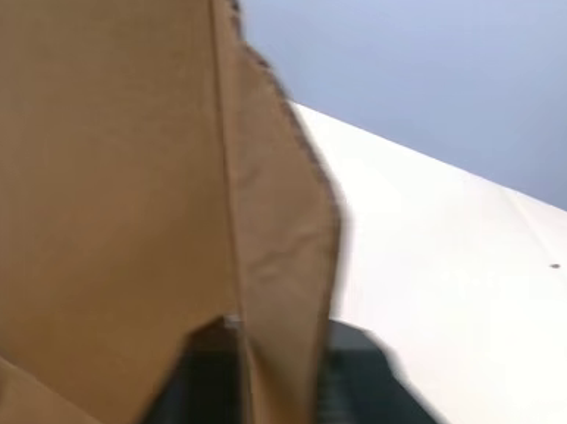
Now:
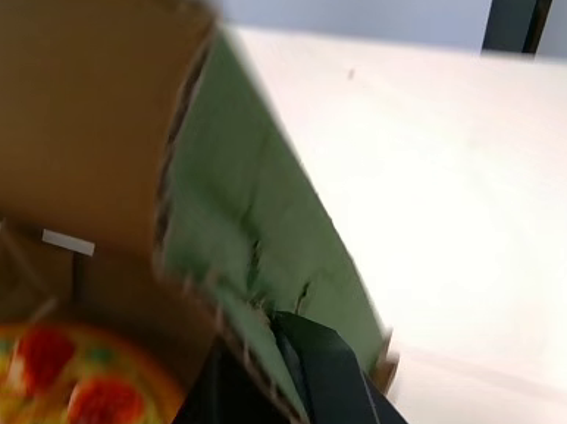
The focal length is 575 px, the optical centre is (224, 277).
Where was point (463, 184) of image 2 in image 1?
out of view
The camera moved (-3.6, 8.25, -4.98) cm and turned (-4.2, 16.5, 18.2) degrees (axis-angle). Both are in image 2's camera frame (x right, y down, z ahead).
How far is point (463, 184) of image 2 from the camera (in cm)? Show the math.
In image 1: out of view, so can't triangulate
Estimated depth ≈ 38.8 cm
